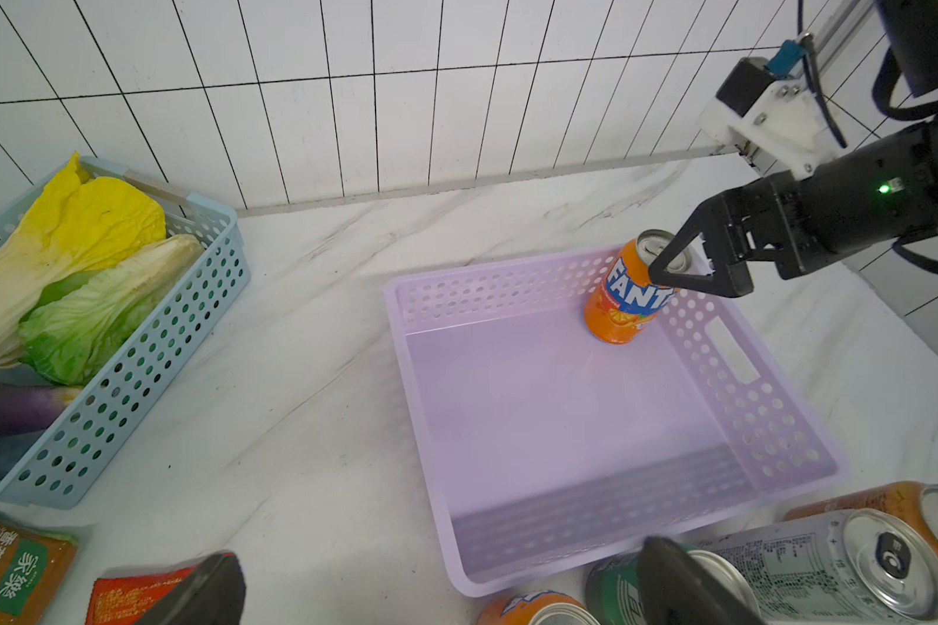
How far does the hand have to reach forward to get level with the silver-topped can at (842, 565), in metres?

The silver-topped can at (842, 565) is 0.083 metres ahead.

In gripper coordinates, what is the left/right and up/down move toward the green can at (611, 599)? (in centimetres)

In the end effector's frame, pointing the fingers straight at the green can at (611, 599) calls for a shift of 13.8 centimetres right and 19.2 centimetres down.

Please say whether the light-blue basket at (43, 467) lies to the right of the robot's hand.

No.

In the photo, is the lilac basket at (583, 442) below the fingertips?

No.

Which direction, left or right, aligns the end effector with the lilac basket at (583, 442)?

Right, that's it.

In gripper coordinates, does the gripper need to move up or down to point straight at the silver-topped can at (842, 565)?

The gripper should go down.

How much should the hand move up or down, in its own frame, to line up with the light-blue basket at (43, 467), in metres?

It's 0.120 metres down in the gripper's frame.

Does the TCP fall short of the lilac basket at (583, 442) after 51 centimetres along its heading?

No.

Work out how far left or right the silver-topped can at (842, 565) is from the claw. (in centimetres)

It comes to 24.0 centimetres right.

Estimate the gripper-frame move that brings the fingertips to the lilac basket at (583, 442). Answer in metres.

It's 0.164 metres right, 0.171 metres down and 0.244 metres forward.

